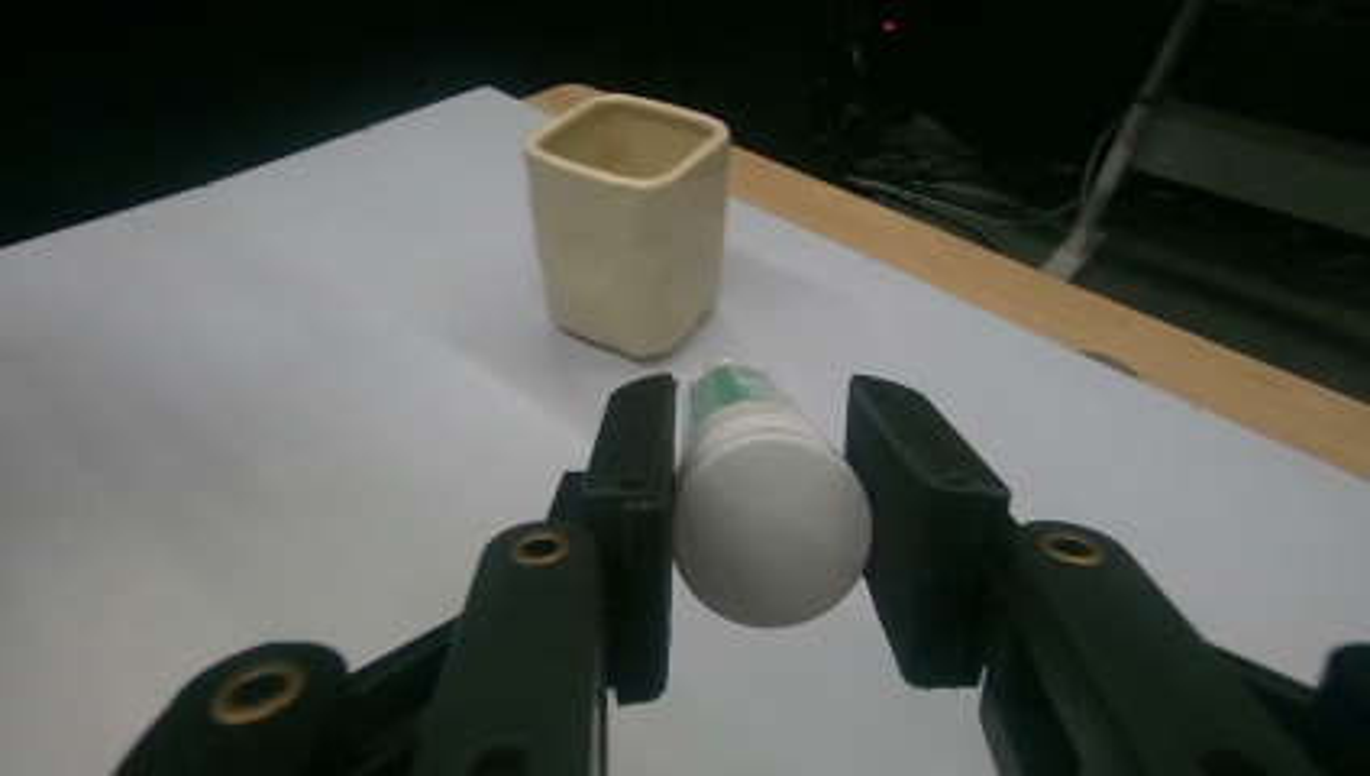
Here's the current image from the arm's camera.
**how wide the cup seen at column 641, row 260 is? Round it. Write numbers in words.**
nine centimetres

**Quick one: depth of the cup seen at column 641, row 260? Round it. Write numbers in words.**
thirty-three centimetres

